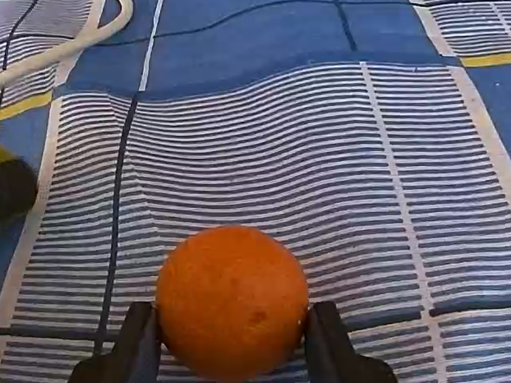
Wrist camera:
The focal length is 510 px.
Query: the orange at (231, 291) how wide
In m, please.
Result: 0.035 m.
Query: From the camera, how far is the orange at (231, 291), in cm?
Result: 11.1 cm.
